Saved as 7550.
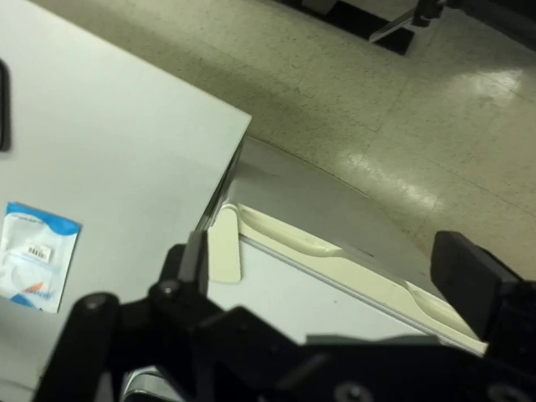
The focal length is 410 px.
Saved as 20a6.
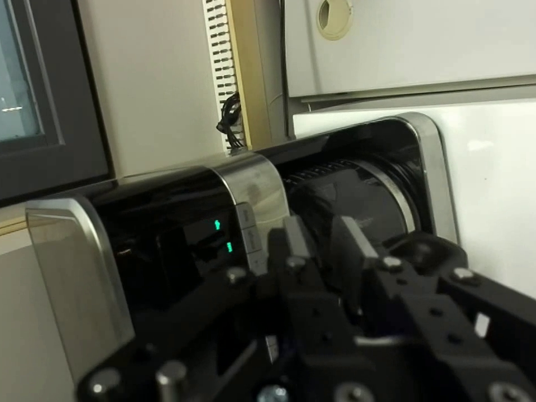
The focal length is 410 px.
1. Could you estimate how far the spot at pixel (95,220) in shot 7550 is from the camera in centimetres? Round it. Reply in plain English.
Depth: 77 cm.
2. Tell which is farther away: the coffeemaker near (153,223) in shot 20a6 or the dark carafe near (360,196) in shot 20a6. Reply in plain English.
The dark carafe, I'd say.
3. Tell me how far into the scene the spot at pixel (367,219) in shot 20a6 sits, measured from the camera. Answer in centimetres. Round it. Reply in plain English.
Approximately 38 cm.
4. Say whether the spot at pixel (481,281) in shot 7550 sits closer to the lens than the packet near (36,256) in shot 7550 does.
yes
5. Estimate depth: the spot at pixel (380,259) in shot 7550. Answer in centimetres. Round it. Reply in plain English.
That's 70 cm.
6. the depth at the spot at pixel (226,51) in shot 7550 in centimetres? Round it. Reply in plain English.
Estimated at 146 cm.
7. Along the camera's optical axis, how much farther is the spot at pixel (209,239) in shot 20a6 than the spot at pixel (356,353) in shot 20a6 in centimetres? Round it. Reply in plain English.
That's about 16 cm.
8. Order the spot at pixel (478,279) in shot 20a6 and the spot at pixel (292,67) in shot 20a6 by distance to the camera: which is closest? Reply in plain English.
Should be the spot at pixel (478,279) in shot 20a6.
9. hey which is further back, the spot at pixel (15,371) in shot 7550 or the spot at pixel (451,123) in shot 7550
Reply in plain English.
The spot at pixel (451,123) in shot 7550, I'd say.
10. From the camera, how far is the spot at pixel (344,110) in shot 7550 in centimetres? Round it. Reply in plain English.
The depth is 150 cm.
